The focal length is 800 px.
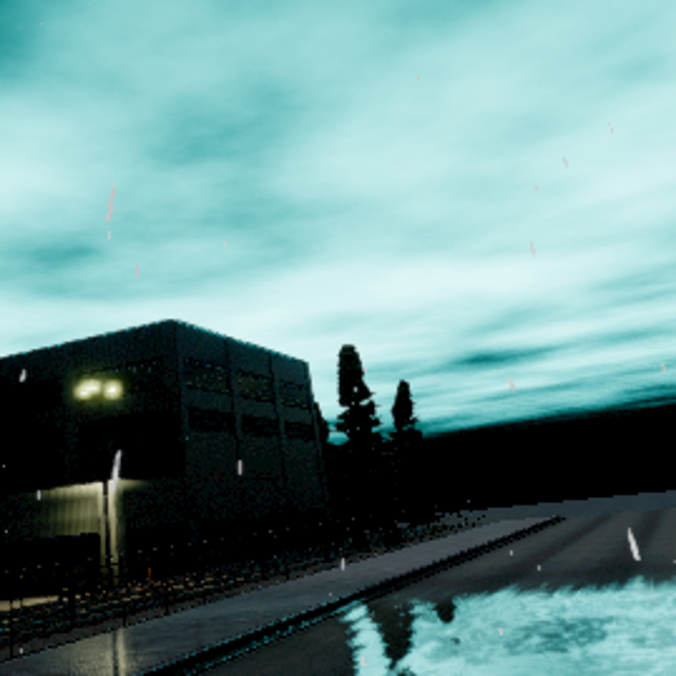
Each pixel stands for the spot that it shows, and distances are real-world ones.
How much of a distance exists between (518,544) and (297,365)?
27.8m

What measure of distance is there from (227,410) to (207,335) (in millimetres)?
5485

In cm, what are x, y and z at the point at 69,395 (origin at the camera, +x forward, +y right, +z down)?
(5416, -1874, 384)

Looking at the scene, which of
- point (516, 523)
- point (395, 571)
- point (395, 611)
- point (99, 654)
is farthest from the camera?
point (516, 523)

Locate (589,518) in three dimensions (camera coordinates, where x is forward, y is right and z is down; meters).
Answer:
(74.64, 19.44, 13.90)

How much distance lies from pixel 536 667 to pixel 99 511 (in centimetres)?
3124

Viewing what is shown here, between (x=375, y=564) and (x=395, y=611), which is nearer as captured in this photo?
(x=395, y=611)

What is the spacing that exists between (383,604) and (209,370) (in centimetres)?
3140

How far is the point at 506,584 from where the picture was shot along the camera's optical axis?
30737 mm

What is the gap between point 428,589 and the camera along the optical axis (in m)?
31.4

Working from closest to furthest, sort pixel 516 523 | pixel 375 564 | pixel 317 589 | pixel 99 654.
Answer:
pixel 99 654 → pixel 317 589 → pixel 375 564 → pixel 516 523

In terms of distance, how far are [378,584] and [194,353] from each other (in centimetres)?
2708

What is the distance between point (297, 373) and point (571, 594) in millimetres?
48162

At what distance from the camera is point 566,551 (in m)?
42.5

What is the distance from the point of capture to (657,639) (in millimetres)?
18310

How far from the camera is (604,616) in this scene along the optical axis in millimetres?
21712

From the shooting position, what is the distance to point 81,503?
43699 mm

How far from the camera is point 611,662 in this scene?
1649cm

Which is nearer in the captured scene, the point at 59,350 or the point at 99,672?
the point at 99,672

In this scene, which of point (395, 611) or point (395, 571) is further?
point (395, 571)

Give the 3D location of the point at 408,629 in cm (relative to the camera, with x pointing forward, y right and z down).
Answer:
(2233, 140, 700)

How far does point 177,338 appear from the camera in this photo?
5261 cm

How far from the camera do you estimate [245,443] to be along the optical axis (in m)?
60.1
